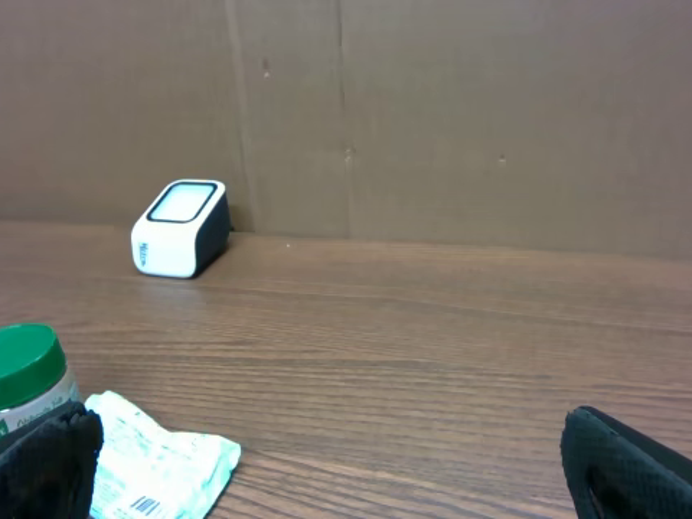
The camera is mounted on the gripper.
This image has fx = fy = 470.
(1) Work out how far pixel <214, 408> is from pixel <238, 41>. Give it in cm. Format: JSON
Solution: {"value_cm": 45.2}
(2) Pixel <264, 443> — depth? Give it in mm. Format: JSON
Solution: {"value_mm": 330}
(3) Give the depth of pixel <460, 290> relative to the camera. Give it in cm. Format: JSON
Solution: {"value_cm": 51.6}
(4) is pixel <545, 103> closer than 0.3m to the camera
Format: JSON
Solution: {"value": false}
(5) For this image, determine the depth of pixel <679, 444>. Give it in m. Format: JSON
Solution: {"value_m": 0.316}
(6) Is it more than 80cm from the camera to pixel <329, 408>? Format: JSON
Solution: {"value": false}
